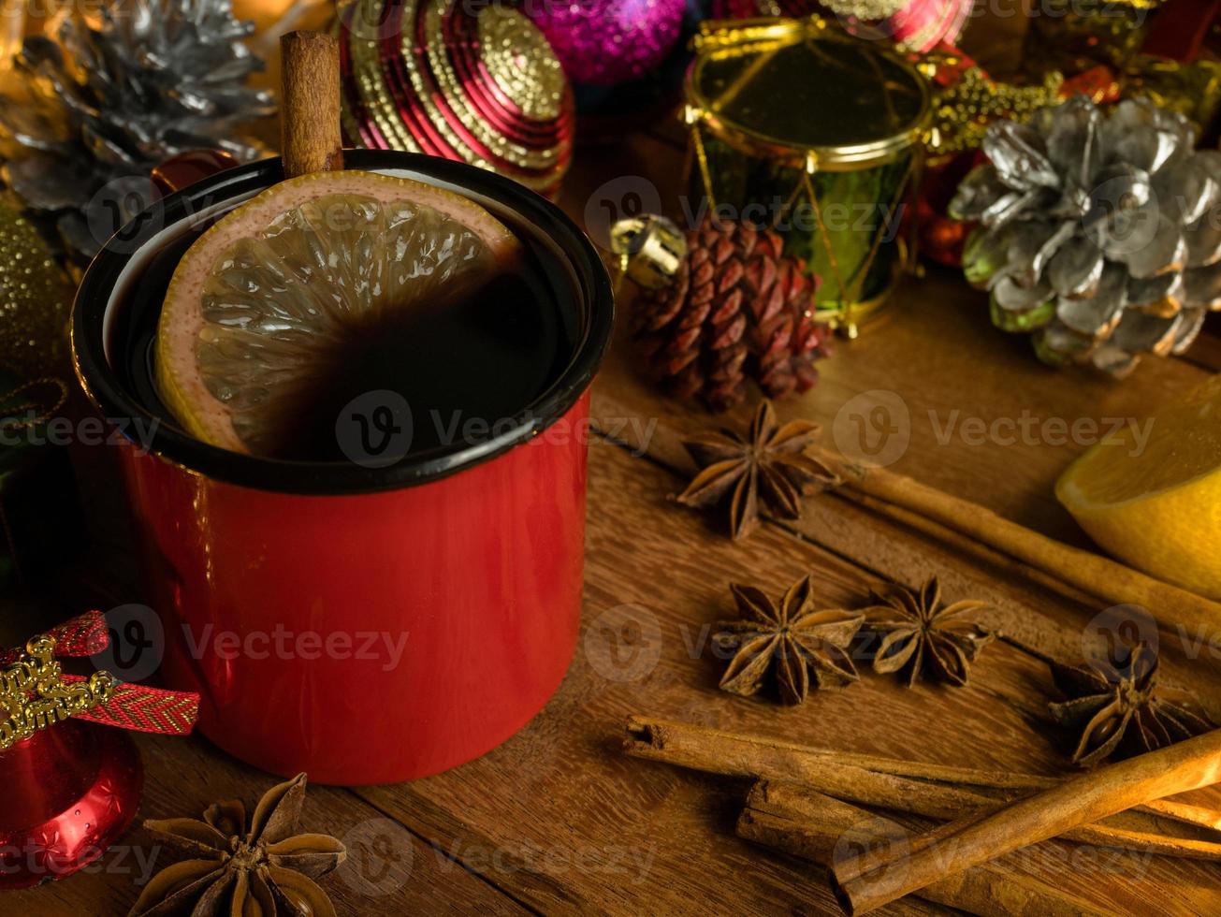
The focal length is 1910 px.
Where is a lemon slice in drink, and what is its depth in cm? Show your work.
Position in the image: (308, 293)
Endpoints: (156, 384), (464, 198)
Span in the image = sqrt((464 - 156)^2 + (384 - 198)^2) = 360 px
Actual span: about 5.2 cm
Depth = focal length * actual span / span in the image = 1910 * 5.2 / 360 = 27.6 cm
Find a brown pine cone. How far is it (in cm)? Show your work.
Position in the image: (732, 317)
Endpoints: (646, 361), (809, 281)
Span in the image = sqrt((809 - 646)^2 + (361 - 281)^2) = 182 px
Actual span: about 3.4 cm
Depth = focal length * actual span / span in the image = 1910 * 3.4 / 182 = 35.7 cm
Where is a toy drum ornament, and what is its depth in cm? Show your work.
Position in the image: (809, 149)
Endpoints: (739, 22), (885, 296)
Span in the image = sqrt((885 - 739)^2 + (296 - 22)^2) = 310 px
Actual span: about 6.1 cm
Depth = focal length * actual span / span in the image = 1910 * 6.1 / 310 = 37.6 cm
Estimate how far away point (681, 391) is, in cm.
36.3
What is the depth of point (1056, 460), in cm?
35.7
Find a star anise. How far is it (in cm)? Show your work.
Position in the image: (756, 469)
Endpoints: (677, 496), (821, 461)
Span in the image = sqrt((821 - 677)^2 + (496 - 461)^2) = 148 px
Actual span: about 2.6 cm
Depth = focal length * actual span / span in the image = 1910 * 2.6 / 148 = 33.6 cm
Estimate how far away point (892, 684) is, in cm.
31.5
